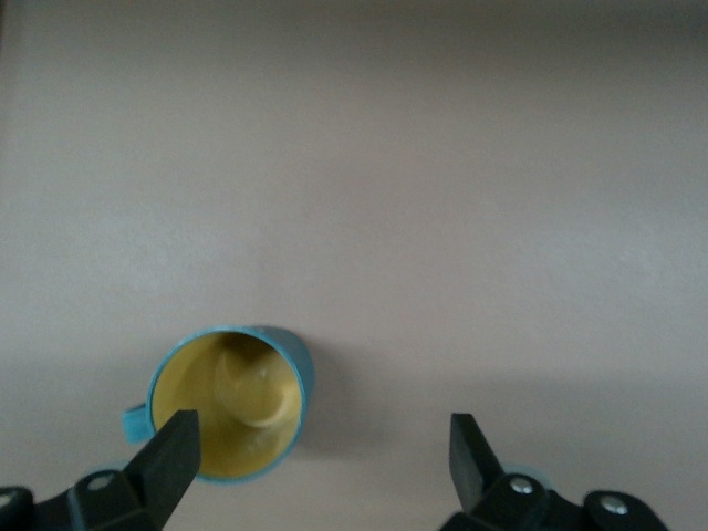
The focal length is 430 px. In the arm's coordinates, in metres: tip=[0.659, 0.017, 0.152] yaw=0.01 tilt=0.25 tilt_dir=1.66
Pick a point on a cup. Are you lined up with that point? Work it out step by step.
Cup: pixel (247, 376)
Spot straight below the gripper: (345, 374)
Error right in the picture ≈ -0.073 m
Error up in the picture ≈ 0.000 m
Picture right, in the arm's axes = (cos(yaw), sin(yaw)) = (cos(0.01), sin(0.01)) = (1.000, 0.010)
Picture up, in the arm's axes = (-sin(yaw), cos(yaw)) = (-0.010, 1.000)
Move = error right × picture right + error up × picture up = -0.073 × (1.000, 0.010) + 0.000 × (-0.010, 1.000) = (-0.073, -0.001) m
Target = tip + move = (0.659, 0.017) + (-0.073, -0.001) = (0.586, 0.016) m
Distance to move = √((-0.073)² + (-0.001)²) = 0.073 m
Lined up (within 0.02 m)? 0.073 ≥ 0.02, so no
